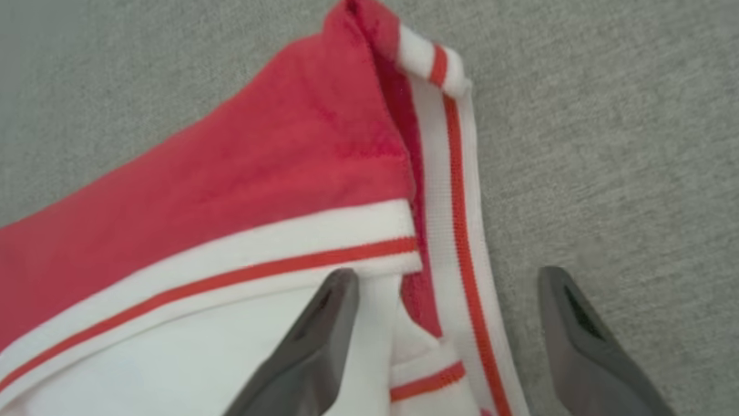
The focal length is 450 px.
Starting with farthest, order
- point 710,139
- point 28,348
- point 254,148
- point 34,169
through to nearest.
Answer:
point 34,169
point 28,348
point 254,148
point 710,139

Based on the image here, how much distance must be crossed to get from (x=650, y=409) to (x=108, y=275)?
14.9 cm

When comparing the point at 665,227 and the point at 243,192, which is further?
the point at 243,192

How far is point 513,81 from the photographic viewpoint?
0.12 m

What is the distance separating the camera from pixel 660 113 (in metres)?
0.10

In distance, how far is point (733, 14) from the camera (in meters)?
0.10

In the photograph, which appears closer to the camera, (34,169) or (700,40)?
(700,40)

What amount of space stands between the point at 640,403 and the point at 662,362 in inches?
1.67

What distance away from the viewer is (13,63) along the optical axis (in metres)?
0.25

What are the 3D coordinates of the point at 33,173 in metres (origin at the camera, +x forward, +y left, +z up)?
(0.214, 0.146, 0.015)

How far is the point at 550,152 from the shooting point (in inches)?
4.53

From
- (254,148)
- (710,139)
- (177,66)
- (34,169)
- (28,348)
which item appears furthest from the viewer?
(34,169)

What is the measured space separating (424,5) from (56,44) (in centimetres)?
18.8

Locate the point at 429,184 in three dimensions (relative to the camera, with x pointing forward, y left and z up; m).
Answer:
(0.120, -0.016, 0.006)

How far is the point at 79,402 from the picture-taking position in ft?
0.47

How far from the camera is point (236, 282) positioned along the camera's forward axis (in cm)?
12.4

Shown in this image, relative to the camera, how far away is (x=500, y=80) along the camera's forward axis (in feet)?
0.41

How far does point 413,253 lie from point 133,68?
0.15 meters

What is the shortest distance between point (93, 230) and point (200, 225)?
0.158 feet

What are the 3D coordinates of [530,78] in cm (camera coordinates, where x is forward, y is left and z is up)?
(12.2, -4.4, 3.5)

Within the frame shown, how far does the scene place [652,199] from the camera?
10.2 centimetres
